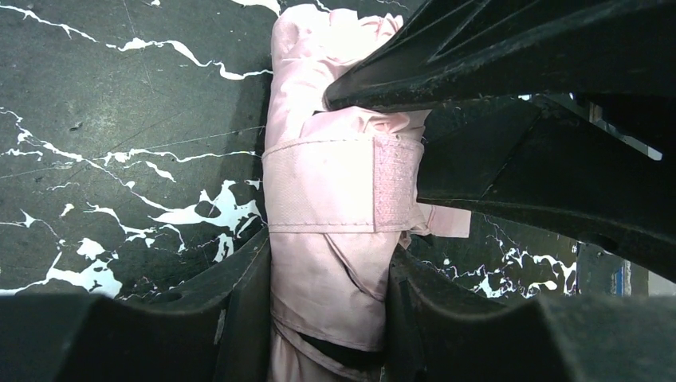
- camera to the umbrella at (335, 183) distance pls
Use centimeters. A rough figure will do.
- It's roughly 10cm from the lens.
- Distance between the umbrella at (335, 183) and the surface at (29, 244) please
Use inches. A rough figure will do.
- Somewhere around 4in.
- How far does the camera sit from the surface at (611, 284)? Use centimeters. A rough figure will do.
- Depth: 30cm.
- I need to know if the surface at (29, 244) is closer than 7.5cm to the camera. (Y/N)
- N.
